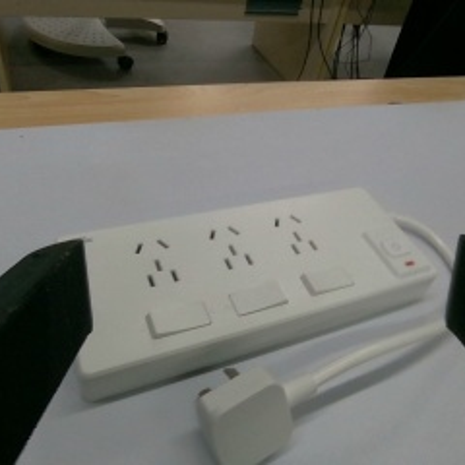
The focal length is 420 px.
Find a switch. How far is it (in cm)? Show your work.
Location: (171, 318)
Edge pixels: (150, 325), (206, 309)
Size in pixels = √((206 − 150)² + (325 − 309)²) = 58 px
Physical size ≈ 2.9 cm
Depth = focal length × physical size / size in pixels = 420 × 2.9 / 58 = 21.0 cm
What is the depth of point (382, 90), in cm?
54.6
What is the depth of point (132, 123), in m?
0.363
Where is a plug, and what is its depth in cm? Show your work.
Location: (247, 419)
Edge pixels: (198, 416), (291, 416)
Size in pixels = 291 − 198 = 93 px
Physical size ≈ 4.1 cm
Depth = focal length × physical size / size in pixels = 420 × 4.1 / 93 = 18.5 cm
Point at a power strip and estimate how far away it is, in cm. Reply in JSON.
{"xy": [223, 283], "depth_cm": 22.5}
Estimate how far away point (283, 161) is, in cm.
35.9
